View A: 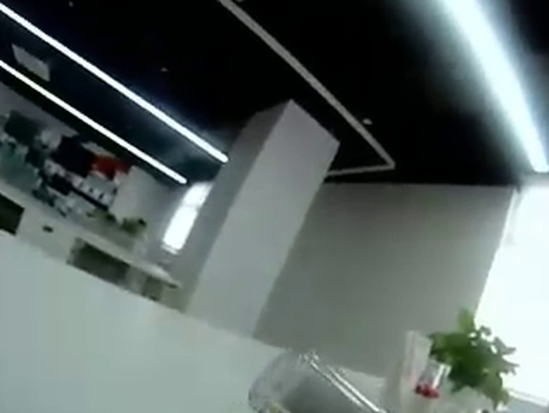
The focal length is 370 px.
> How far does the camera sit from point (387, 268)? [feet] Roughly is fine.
It's roughly 10 ft from the lens.
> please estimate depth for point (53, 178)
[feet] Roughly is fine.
Estimated at 15 ft.
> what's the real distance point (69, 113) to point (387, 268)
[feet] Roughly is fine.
Around 16 ft, point to point.
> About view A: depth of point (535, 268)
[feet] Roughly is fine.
Maybe 7 ft.
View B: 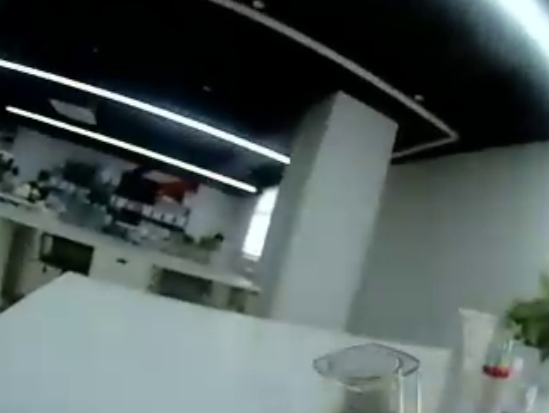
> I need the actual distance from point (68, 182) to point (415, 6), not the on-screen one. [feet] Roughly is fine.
Somewhere around 16 ft.
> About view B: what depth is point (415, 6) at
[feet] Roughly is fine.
Roughly 7 ft from the viewpoint.
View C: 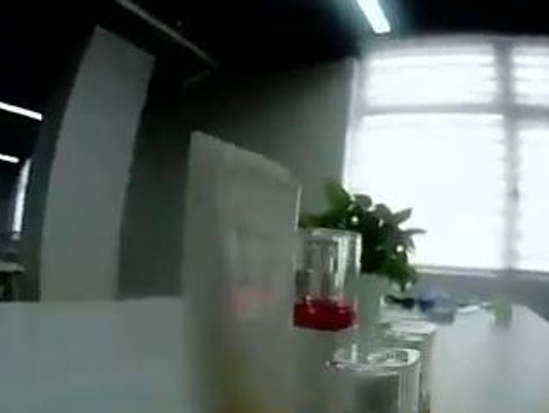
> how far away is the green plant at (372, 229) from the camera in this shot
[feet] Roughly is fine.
It's roughly 3 ft from the lens.
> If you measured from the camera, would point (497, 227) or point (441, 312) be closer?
Point (441, 312) is closest.
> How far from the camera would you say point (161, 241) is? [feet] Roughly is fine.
It's roughly 11 ft from the lens.
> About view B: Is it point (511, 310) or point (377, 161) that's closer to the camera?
It's point (511, 310).
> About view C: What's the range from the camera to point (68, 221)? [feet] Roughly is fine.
Point (68, 221) sits about 8 ft away.
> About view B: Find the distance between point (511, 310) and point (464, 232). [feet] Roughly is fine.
Close to 7 ft.
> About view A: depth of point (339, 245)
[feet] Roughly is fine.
12 ft from the camera.
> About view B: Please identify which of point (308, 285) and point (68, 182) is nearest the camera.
Point (308, 285) is closer.
